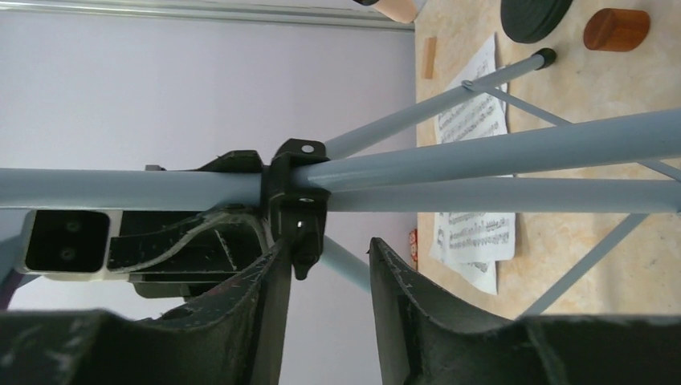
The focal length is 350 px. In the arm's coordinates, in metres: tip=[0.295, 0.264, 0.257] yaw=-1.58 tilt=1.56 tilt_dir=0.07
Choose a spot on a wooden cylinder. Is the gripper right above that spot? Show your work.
Wooden cylinder: at (617, 27)
Going straight down, the gripper lands at: (331, 242)
Gap right in the image ~ 0.022 m
Gap up in the image ~ 0.177 m
Image right, in the arm's axes = (cos(yaw), sin(yaw)) = (cos(-1.58), sin(-1.58)) = (-0.009, -1.000)
Image up, in the arm's axes = (-sin(yaw), cos(yaw)) = (1.000, -0.009)
Move = gap right * image right + gap up * image up = 0.022 * (-0.009, -1.000) + 0.177 * (1.000, -0.009) = (0.177, -0.024) m
New position = tip + move = (0.295, 0.264) + (0.177, -0.024) = (0.472, 0.240) m
Distance to move = sqrt(0.177**2 + (-0.024)**2) = 0.179 m
Lined up (within 0.02 m)? 0.179 >= 0.02, so no
